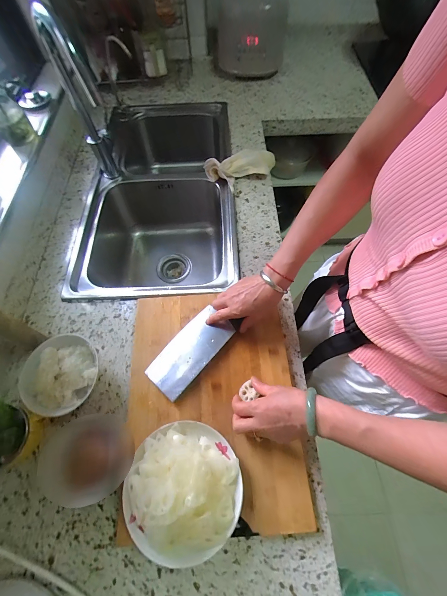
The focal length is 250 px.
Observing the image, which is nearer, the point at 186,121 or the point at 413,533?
the point at 186,121

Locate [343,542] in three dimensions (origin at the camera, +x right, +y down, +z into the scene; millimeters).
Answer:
(456, 930, 967)

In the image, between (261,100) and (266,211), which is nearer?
(266,211)

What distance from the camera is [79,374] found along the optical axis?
0.450 meters

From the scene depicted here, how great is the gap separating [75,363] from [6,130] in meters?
0.576

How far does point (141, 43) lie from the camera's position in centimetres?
81.6

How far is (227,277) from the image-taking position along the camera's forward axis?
583 mm

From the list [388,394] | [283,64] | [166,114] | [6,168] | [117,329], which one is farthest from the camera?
[283,64]

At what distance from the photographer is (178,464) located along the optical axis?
0.354 meters

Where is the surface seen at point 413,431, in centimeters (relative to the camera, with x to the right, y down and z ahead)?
(22.4, 15.7, 29.8)

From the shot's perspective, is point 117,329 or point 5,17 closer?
point 117,329

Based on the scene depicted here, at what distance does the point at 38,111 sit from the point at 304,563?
111.7cm

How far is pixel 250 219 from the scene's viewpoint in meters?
0.658

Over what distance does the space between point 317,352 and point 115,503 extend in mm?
419

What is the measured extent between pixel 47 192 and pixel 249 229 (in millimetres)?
526

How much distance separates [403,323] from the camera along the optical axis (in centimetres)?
25.7

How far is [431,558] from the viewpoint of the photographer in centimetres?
96.0

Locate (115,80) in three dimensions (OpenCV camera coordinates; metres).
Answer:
(-0.394, -0.791, 0.924)

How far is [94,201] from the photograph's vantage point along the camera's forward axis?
71.7cm

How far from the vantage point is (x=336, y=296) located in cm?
41.5

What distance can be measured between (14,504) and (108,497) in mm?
151

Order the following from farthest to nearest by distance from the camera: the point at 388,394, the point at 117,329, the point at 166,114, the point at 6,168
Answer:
the point at 166,114 → the point at 6,168 → the point at 117,329 → the point at 388,394

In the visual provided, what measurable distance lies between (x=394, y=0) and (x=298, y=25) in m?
0.357
